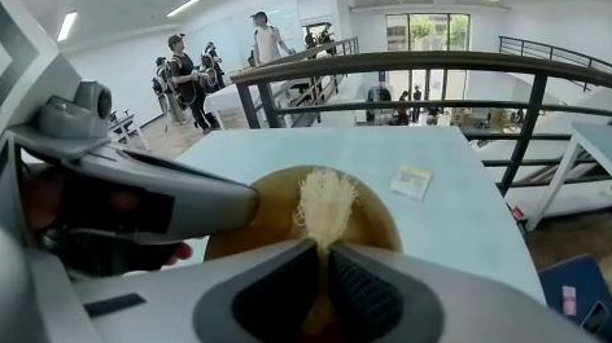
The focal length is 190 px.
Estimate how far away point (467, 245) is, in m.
0.30
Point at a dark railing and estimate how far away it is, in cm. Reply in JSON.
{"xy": [467, 64], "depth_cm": 67.1}
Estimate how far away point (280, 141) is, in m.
0.77
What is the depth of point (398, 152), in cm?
59.0
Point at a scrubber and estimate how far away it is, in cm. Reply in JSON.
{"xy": [324, 193], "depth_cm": 10.8}
